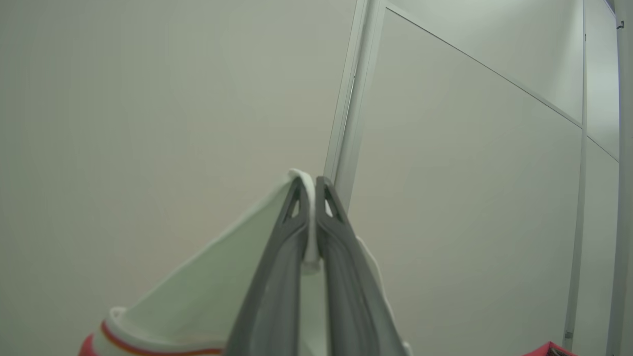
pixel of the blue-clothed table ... not in frame
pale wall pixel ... <144, 94>
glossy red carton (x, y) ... not visible
